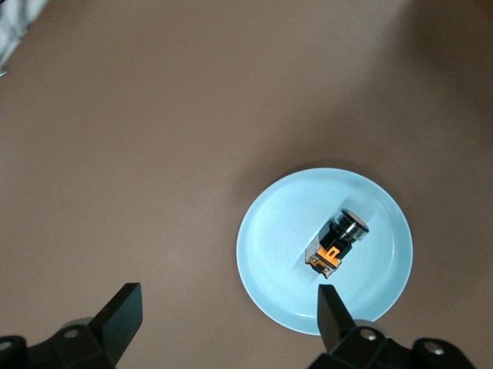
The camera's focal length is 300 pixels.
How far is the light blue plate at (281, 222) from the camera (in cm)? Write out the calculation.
Actual size ~ 18.5 cm
Edge pixels: (239, 269), (408, 229)
Size in the image = sqrt((408 - 239)**2 + (269 - 229)**2) = 174 px
Distance = focal length * actual size / size in the image = 300 * 18.5 / 174 = 31.9 cm
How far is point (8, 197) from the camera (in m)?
0.361
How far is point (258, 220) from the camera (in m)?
0.328
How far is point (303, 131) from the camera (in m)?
0.324
